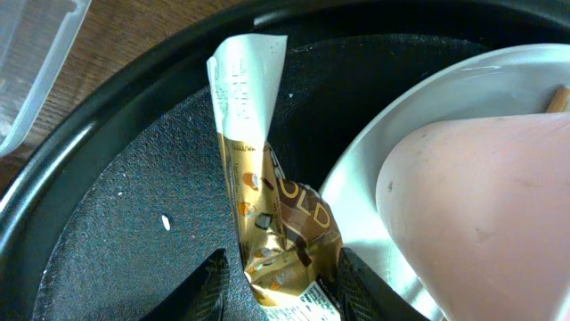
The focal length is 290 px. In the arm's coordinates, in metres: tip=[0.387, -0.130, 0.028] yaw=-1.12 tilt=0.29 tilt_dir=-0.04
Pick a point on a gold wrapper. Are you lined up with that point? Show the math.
Gold wrapper: at (288, 228)
Spot straight below the gripper: (282, 263)
Gap right in the picture ≈ 0.000 m
Gap up in the picture ≈ 0.017 m
Picture right, in the arm's axes = (cos(yaw), sin(yaw)) = (cos(-1.12), sin(-1.12)) = (0.436, -0.900)
Picture up, in the arm's axes = (-sin(yaw), cos(yaw)) = (0.900, 0.436)
Move = gap right × picture right + gap up × picture up = 0.000 × (0.436, -0.900) + 0.017 × (0.900, 0.436) = (0.015, 0.007) m
Goal = tip + move = (0.387, -0.130) + (0.015, 0.007) = (0.402, -0.123) m
Distance to move = √(0.015² + 0.007²) = 0.017 m
Lined up (within 0.02 m)? 0.017 < 0.02, so yes
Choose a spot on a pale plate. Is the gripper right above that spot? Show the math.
Pale plate: at (501, 84)
Spot straight below the gripper: (282, 263)
Gap right in the picture ≈ 0.095 m
Gap up in the picture ≈ 0.061 m
Picture right, in the arm's axes = (cos(yaw), sin(yaw)) = (cos(-1.12), sin(-1.12)) = (0.436, -0.900)
Picture up, in the arm's axes = (-sin(yaw), cos(yaw)) = (0.900, 0.436)
Move = gap right × picture right + gap up × picture up = 0.095 × (0.436, -0.900) + 0.061 × (0.900, 0.436) = (0.096, -0.059) m
Goal = tip + move = (0.387, -0.130) + (0.096, -0.059) = (0.483, -0.189) m
Distance to move = √(0.096² + (-0.059)²) = 0.113 m
Lined up (within 0.02 m)? 0.113 ≥ 0.02, so no
